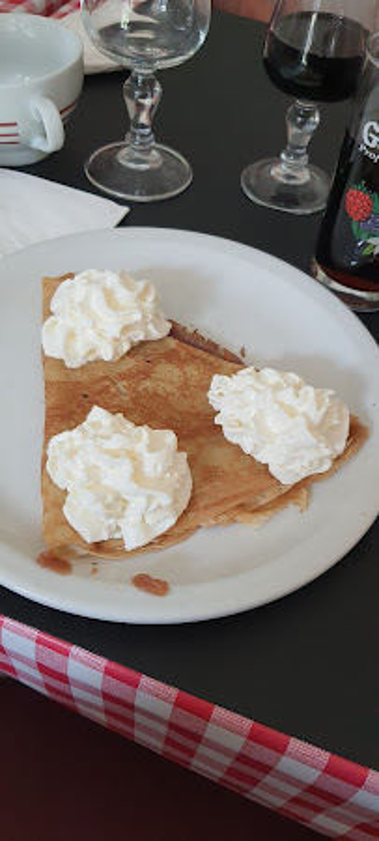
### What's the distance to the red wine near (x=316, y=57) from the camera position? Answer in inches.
34.3 in.

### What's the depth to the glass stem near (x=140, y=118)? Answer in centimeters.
The depth is 94.2 cm.

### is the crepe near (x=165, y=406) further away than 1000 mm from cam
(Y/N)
N

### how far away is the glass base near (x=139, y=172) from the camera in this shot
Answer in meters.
Looks like 0.948 m.

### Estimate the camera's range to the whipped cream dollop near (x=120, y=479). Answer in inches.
Roughly 27.8 in from the viewpoint.

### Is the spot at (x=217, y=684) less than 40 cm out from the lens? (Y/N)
N

